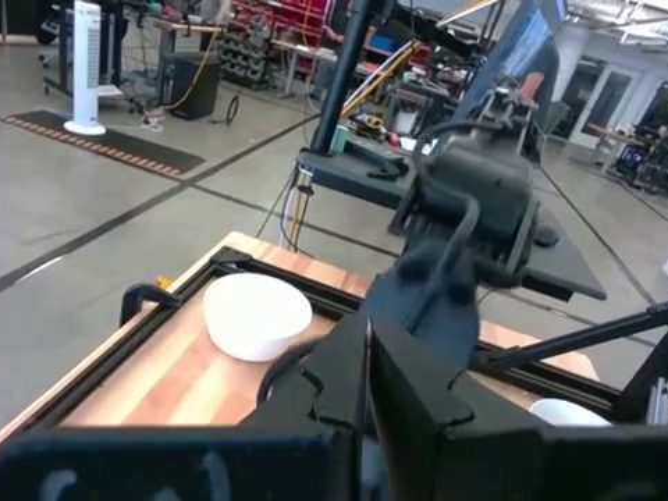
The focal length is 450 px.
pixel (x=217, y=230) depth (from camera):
2.64 meters
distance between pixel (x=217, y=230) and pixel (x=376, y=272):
0.96 meters
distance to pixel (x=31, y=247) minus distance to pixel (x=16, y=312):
0.36 meters
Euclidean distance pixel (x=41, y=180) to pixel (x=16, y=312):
1.21 meters
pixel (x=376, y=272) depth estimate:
2.65 meters
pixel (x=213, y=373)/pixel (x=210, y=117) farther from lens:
pixel (x=210, y=117)
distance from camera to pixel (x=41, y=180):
2.58 meters
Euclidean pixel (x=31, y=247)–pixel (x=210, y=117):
2.85 meters
